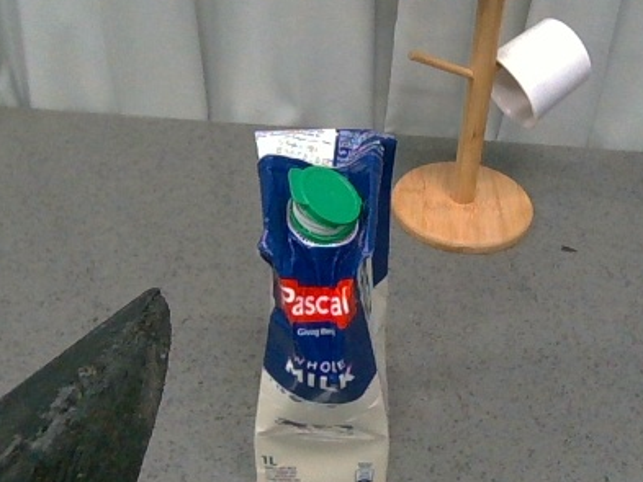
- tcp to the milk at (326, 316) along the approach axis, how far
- 13.2 cm
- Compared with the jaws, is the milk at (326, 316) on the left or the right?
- left
